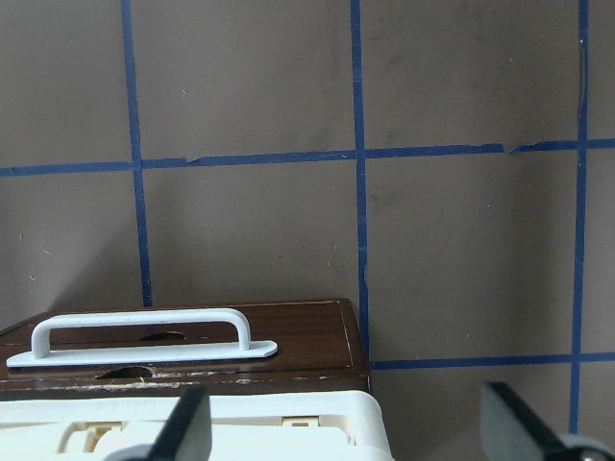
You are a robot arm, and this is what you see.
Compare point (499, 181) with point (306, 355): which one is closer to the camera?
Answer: point (306, 355)
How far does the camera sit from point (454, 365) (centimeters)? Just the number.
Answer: 50.0
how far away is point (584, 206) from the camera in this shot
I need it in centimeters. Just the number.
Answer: 47.8
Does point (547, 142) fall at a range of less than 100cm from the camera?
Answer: Yep
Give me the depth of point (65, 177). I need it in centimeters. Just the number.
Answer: 48.7
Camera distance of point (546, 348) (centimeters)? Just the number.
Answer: 49.6
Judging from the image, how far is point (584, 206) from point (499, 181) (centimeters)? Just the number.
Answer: 9.7
